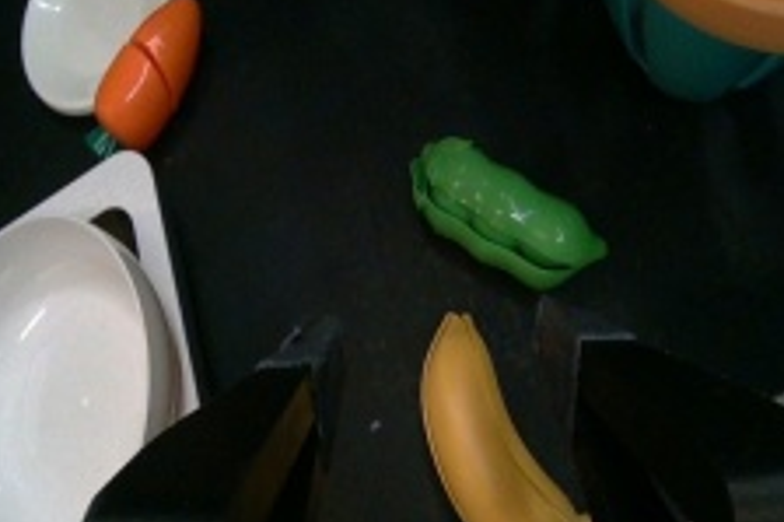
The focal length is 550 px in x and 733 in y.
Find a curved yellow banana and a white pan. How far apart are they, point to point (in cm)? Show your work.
Curved yellow banana: pixel (498, 460), depth ~ 22.3 cm
White pan: pixel (64, 436), depth ~ 24.0 cm
Gap across the image ~ 18.8 cm
Depth gap = 24.0 - 22.3 = 1.7 cm
Distance = sqrt(gap across the image**2 + depth gap**2) = sqrt(18.8**2 + 1.7**2) = 18.9 cm
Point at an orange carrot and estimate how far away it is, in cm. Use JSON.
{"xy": [155, 54], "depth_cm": 31.0}
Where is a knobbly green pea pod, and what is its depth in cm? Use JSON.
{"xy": [505, 208], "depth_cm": 24.6}
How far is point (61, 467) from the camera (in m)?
0.237
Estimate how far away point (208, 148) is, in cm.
32.1
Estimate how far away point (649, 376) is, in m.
0.099
